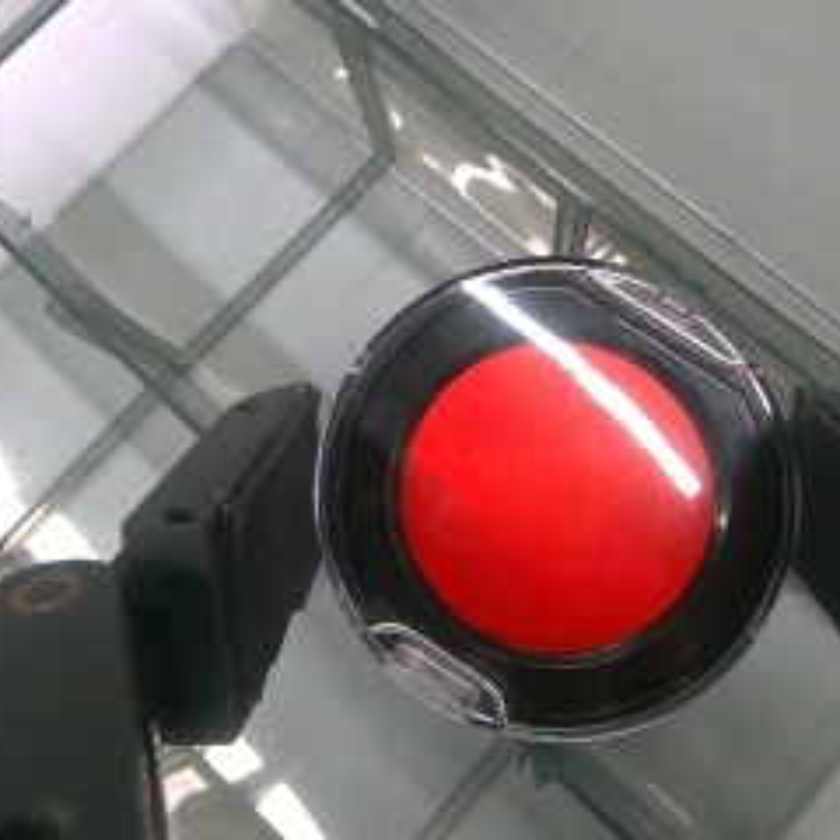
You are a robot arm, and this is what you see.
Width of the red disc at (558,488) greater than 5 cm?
No

